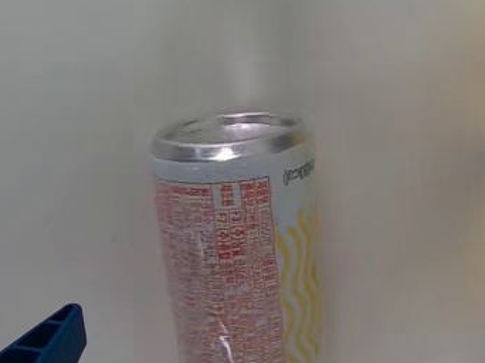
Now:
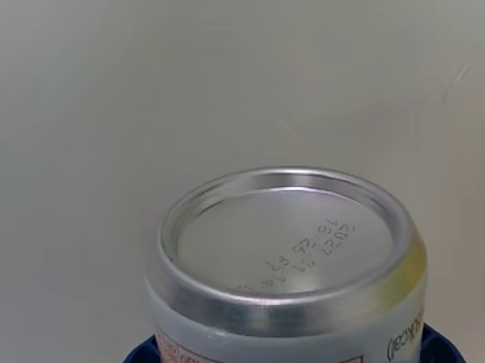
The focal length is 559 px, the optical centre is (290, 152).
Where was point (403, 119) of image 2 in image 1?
[379, 17]
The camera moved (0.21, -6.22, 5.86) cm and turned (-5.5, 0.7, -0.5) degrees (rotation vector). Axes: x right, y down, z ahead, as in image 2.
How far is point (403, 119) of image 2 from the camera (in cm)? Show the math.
Same point in image 1: (379, 17)
Lens distortion: small
With the camera's turn undone = (379, 17) rotated by (5.5, -0.7, 0.5) degrees = (376, -40)
Disparity in y = -40 - 119 = -159 px
Pixels from centre = -40 - 152 = -192 px
Depth = (focal length × move down - pixels from centre × move ahead) / disparity = (559 × (-6.22) - (-192) × 5.86) / (-159) = (-3476.98 - (-1125.12)) / (-159) = -2351.86 / (-159) = 14.8 cm
